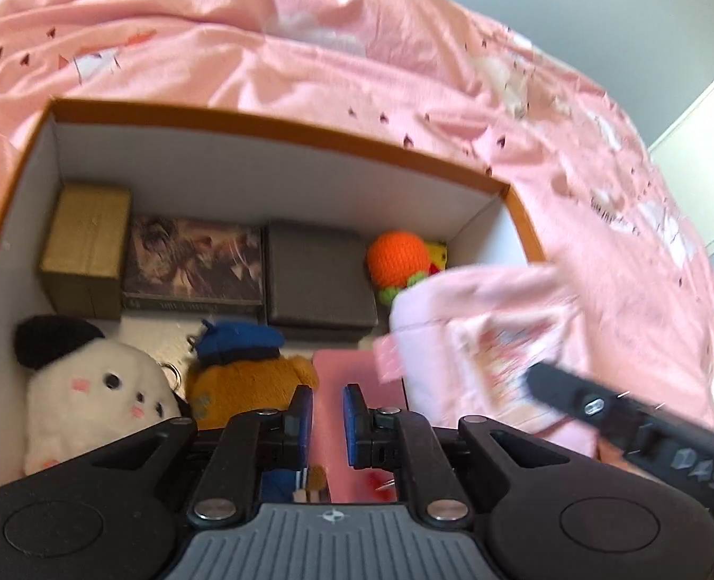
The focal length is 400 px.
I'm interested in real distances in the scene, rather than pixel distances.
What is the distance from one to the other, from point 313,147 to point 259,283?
3.49 inches

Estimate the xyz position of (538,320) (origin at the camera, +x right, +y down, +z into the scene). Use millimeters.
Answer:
(81, 13, 163)

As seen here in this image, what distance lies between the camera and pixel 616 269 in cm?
31.0

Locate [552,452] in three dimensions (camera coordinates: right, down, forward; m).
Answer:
(0.046, 0.037, 0.078)

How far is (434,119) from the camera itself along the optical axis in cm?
41.6

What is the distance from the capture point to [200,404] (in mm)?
170

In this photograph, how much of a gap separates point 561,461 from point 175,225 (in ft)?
0.773

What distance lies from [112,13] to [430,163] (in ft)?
1.295

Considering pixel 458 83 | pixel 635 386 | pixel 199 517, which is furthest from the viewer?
pixel 458 83

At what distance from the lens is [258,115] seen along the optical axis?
0.177 m

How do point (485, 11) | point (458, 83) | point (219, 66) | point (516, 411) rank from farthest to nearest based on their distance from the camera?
1. point (485, 11)
2. point (458, 83)
3. point (219, 66)
4. point (516, 411)

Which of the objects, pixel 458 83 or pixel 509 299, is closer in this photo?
pixel 509 299

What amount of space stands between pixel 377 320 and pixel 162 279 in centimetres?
13.6

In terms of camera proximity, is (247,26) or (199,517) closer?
(199,517)

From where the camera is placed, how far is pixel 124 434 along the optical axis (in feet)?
0.422

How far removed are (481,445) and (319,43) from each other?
0.505 meters

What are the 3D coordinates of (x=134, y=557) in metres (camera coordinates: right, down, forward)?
(-0.032, 0.040, 0.041)

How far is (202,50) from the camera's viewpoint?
0.305 m

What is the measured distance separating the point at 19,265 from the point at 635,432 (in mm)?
247

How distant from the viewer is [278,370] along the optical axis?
182mm

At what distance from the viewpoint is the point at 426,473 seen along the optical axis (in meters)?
0.071

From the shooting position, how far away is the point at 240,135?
0.607 feet

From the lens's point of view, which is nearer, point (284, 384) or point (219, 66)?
point (284, 384)
